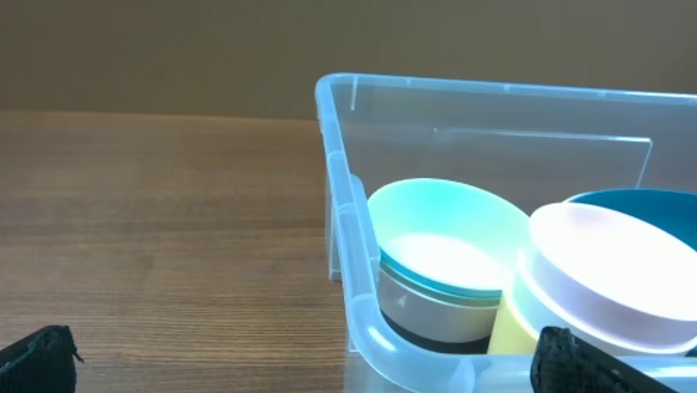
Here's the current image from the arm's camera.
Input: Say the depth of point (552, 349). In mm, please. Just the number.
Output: 94
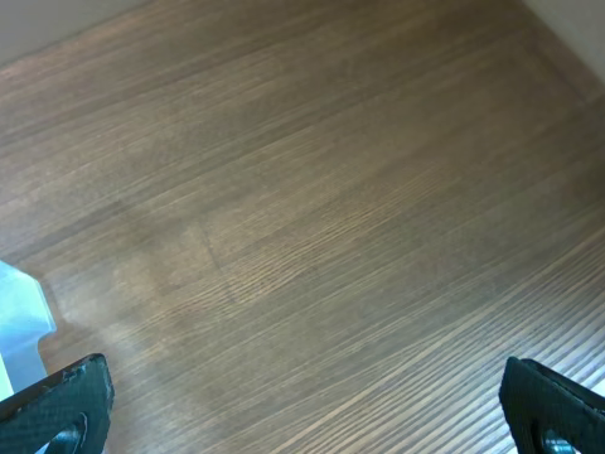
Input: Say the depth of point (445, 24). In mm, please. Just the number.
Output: 485
